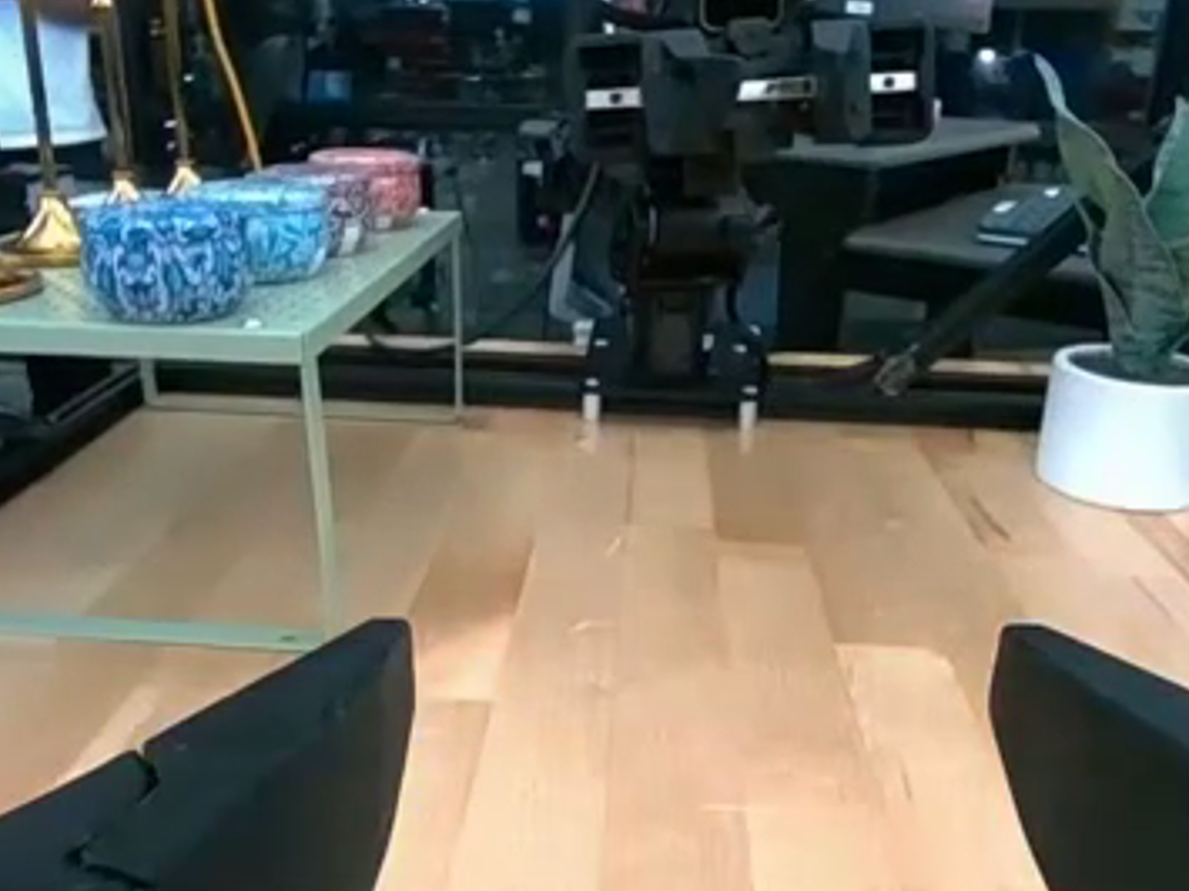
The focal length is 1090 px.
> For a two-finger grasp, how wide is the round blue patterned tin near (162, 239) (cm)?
5.8 centimeters
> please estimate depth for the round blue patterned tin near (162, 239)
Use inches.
15.9 inches
